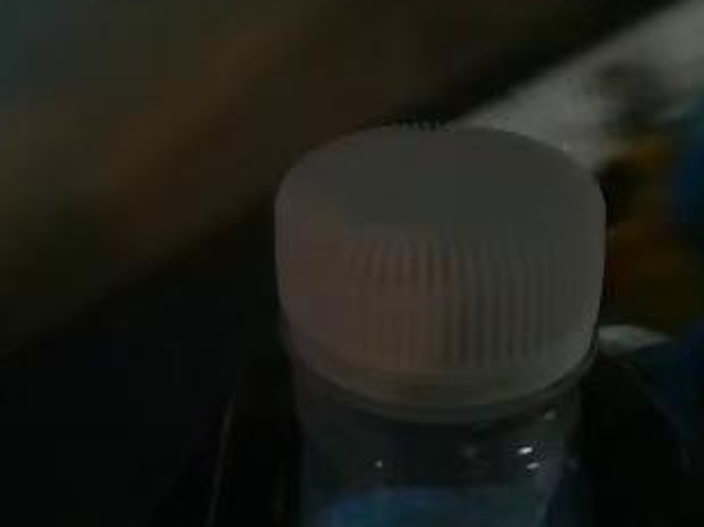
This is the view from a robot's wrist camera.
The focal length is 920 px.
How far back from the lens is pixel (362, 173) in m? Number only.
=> 0.080
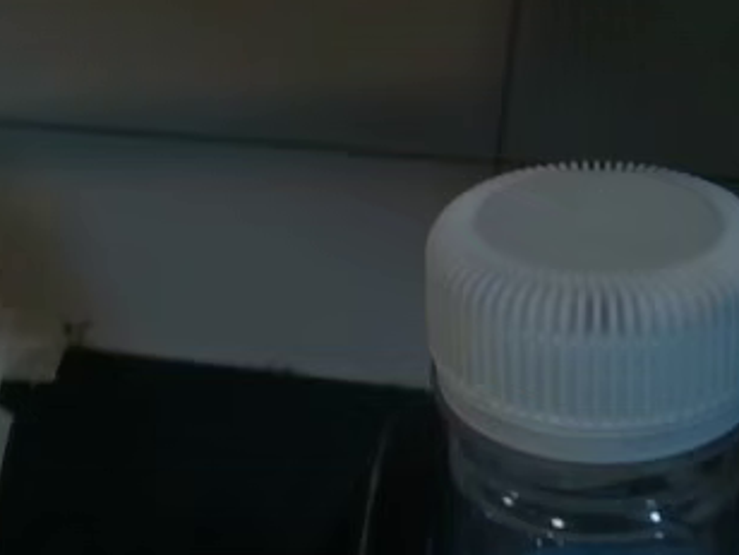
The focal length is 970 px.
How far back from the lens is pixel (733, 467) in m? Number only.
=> 0.071
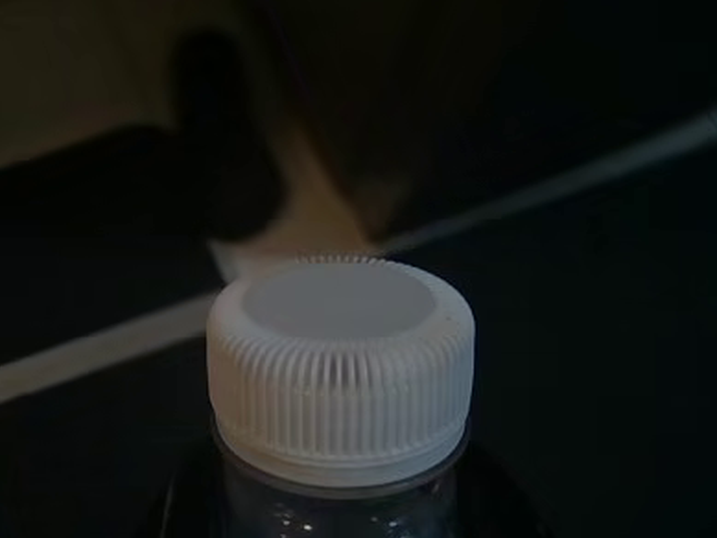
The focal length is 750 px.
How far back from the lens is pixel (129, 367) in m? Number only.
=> 0.557
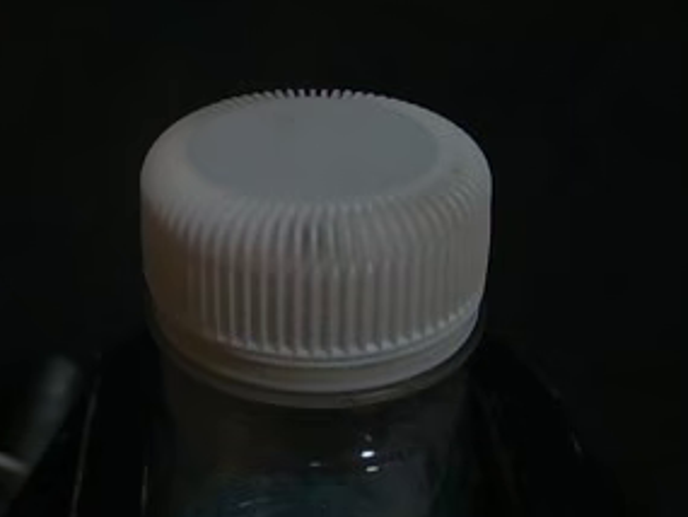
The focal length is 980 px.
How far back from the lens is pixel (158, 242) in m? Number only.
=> 0.073
